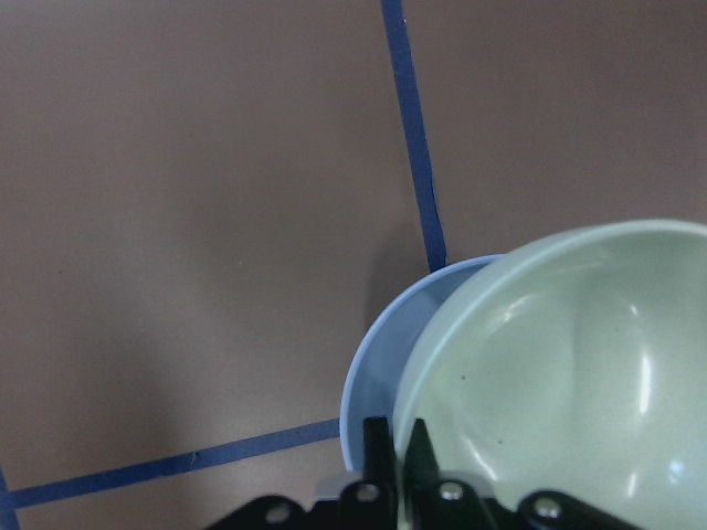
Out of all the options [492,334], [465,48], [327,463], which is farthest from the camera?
[327,463]

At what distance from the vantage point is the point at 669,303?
163 millimetres

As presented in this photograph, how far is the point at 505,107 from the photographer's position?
9.82 inches

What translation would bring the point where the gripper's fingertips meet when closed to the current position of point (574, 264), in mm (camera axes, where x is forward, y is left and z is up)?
(0, -57, 58)

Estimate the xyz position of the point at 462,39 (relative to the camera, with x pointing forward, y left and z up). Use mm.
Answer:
(244, -51, 109)

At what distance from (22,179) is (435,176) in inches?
7.79

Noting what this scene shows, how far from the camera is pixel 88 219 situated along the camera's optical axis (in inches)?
9.72

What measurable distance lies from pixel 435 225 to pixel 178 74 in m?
0.14

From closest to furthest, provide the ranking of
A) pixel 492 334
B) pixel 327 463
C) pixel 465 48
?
pixel 492 334, pixel 465 48, pixel 327 463

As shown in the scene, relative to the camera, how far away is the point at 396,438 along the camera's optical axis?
0.14 m

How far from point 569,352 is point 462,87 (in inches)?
5.46

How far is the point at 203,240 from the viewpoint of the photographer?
0.25 m

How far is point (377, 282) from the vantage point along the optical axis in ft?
0.85

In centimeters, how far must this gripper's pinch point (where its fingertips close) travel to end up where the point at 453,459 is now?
2.6

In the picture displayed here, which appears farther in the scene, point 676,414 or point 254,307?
point 254,307

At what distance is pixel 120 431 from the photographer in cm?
26.2

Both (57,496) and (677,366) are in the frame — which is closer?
(677,366)

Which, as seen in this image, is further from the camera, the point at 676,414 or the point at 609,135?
the point at 609,135

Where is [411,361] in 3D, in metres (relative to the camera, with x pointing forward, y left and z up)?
(0.160, -0.018, -0.030)

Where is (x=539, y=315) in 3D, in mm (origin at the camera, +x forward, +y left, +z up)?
(169, -61, -16)

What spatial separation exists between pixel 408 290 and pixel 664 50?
6.77 inches

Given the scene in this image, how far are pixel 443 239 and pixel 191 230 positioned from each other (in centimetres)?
12.4

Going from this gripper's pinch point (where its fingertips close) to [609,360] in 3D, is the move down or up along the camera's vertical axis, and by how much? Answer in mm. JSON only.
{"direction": "up", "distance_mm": 26}

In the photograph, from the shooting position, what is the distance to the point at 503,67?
0.25 m

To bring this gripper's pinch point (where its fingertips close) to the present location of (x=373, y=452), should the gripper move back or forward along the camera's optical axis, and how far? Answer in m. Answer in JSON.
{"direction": "back", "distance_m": 0.024}

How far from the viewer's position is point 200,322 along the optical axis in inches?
10.10

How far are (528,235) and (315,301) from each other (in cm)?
11.3
